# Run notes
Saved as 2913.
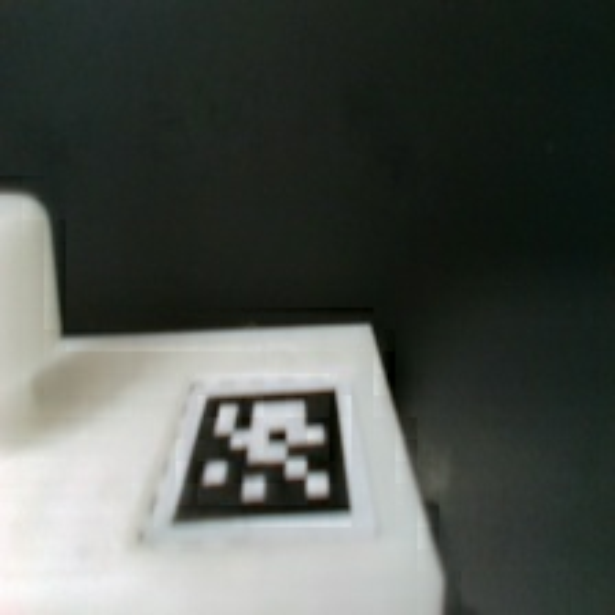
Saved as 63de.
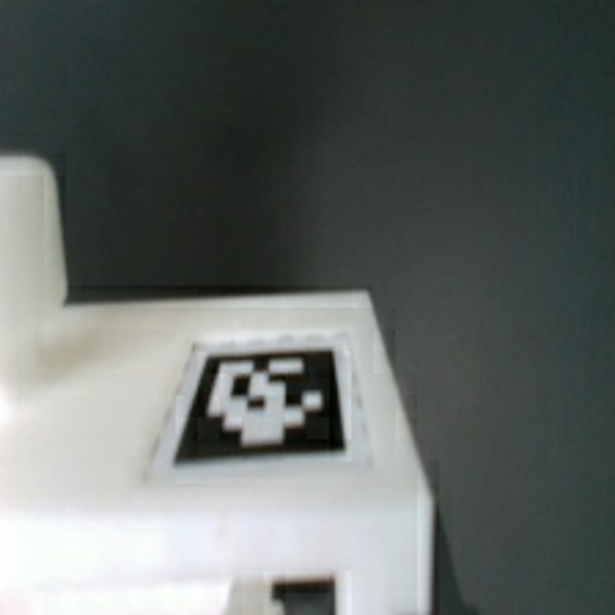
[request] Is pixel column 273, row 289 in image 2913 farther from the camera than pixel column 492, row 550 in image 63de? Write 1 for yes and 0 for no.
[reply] 0
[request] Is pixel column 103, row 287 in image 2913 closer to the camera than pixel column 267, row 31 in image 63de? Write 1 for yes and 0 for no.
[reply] 1
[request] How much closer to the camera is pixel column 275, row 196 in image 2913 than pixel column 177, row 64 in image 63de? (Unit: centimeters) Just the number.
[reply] 2.6
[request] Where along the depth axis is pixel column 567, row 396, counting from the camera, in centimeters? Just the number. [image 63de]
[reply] 14.6
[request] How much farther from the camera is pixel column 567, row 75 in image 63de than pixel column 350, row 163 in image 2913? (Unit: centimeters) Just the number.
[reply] 3.5
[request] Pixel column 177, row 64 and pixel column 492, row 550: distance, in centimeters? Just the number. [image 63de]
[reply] 14.0
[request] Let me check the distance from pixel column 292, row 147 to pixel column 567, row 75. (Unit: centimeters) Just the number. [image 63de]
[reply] 7.8
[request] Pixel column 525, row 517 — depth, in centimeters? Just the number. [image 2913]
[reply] 9.9
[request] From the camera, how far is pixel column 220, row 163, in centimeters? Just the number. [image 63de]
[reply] 12.0
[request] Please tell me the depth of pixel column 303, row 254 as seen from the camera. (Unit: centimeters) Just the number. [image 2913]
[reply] 9.0
